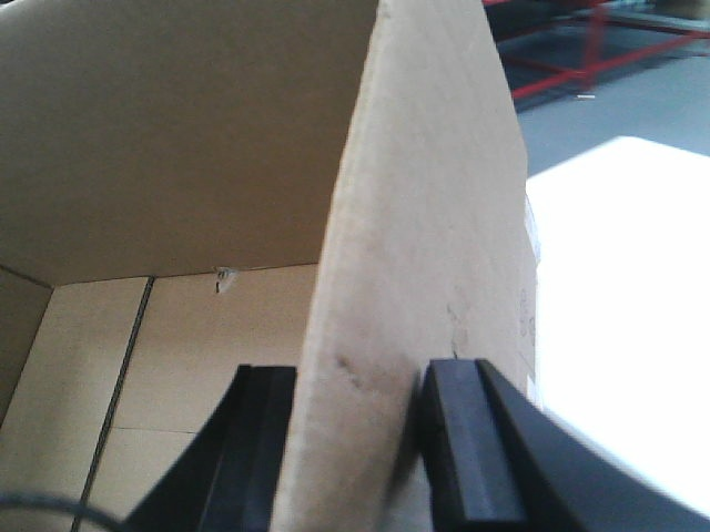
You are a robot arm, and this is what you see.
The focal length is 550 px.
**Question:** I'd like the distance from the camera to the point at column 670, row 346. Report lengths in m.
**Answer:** 0.566

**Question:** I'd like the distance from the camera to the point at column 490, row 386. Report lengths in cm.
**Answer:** 9.3

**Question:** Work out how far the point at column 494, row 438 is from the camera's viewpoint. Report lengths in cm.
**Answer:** 8.2

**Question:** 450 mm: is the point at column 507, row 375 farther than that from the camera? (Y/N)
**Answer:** N

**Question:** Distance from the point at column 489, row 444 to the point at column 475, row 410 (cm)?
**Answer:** 0.9

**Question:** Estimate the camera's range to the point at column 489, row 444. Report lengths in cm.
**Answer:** 8.0

